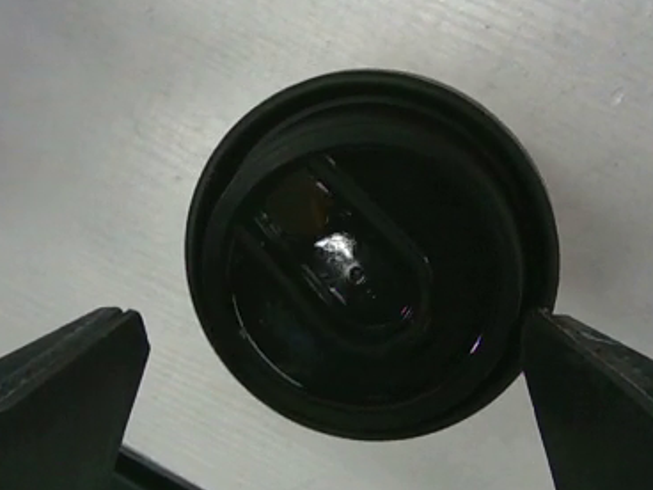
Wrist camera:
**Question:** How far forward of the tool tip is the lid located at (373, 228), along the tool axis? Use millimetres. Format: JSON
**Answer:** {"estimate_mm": 10}

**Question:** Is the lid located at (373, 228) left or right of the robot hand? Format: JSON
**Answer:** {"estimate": "right"}

